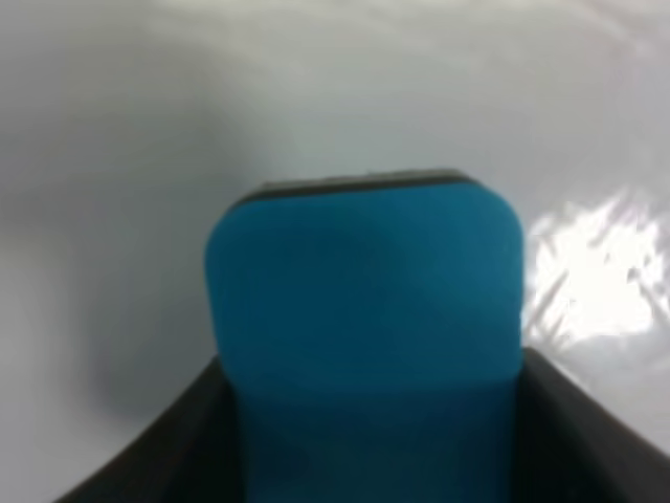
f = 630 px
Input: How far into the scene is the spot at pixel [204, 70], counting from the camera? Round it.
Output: Close to 0.16 metres.
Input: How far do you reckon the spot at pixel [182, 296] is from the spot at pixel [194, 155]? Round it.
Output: Somewhere around 0.04 metres.
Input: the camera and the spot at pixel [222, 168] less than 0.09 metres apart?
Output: no
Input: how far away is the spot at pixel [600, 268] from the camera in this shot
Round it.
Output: It's about 0.19 metres away.
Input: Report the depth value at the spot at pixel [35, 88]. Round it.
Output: 0.16 metres from the camera.
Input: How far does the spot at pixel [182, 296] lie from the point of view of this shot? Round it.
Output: I'd say 0.17 metres.
